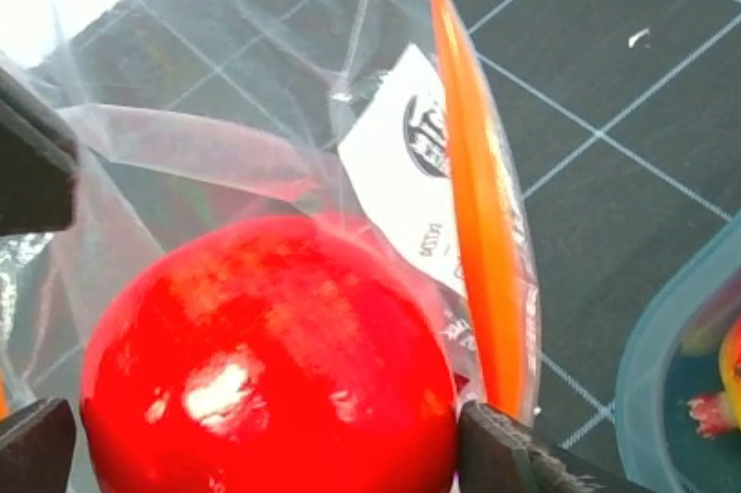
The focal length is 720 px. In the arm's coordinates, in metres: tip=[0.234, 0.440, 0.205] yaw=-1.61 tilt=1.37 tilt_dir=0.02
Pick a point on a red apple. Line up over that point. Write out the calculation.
Red apple: pixel (266, 404)
Spot straight below the gripper: (258, 424)
Gap right in the picture ≈ 0.010 m
Gap up in the picture ≈ -0.010 m, after correcting for the viewing angle (in raw pixels, the point is above the landing spot)
Picture right, in the arm's axes = (cos(yaw), sin(yaw)) = (cos(-1.61), sin(-1.61)) = (-0.039, -0.999)
Picture up, in the arm's axes = (-sin(yaw), cos(yaw)) = (0.999, -0.039)
Move = gap right · picture right + gap up · picture up = 0.010 · (-0.039, -0.999) + (-0.010) · (0.999, -0.039) = (-0.010, -0.010) m
New position = tip + move = (0.234, 0.440) + (-0.010, -0.010) = (0.224, 0.430) m
Length of the move = √((-0.010)² + (-0.010)²) = 0.014 m
Lined up already (within 0.02 m)? 0.014 < 0.02, so yes
